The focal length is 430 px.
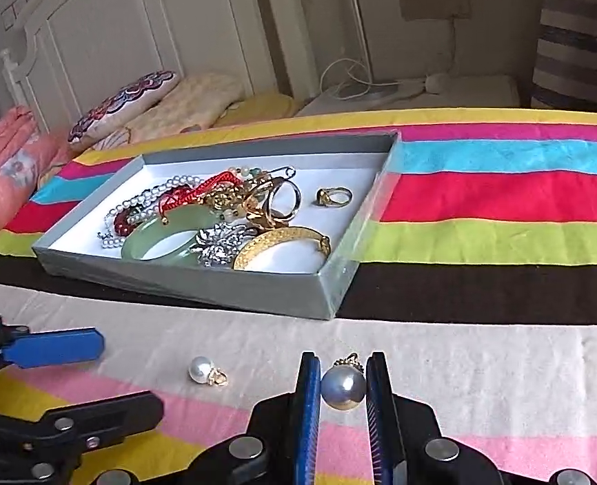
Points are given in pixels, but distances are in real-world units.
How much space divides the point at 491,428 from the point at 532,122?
12.77 inches

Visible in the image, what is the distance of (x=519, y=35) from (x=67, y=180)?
3.371ft

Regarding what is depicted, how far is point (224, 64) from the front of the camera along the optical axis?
1.204m

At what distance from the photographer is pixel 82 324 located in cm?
27.4

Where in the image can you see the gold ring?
(335,197)

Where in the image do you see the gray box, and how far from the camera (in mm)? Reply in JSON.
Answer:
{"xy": [331, 291], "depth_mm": 210}

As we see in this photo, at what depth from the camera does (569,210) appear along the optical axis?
0.783 feet

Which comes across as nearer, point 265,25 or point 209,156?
point 209,156

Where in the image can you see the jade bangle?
[166, 240]

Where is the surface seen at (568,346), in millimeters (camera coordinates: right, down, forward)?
(122, 47, 161)

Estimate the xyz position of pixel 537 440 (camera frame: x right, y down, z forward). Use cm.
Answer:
(9.1, 7.7, 13.3)

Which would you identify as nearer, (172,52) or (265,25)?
(265,25)

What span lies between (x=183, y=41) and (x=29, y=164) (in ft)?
2.044

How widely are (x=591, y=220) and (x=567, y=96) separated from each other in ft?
1.771

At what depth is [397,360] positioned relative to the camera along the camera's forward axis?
186 mm

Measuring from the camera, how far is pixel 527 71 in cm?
90.7

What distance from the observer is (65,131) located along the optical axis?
136.3cm

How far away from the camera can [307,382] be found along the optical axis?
10.1 cm

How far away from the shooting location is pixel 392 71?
41.66 inches

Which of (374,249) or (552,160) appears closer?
(374,249)
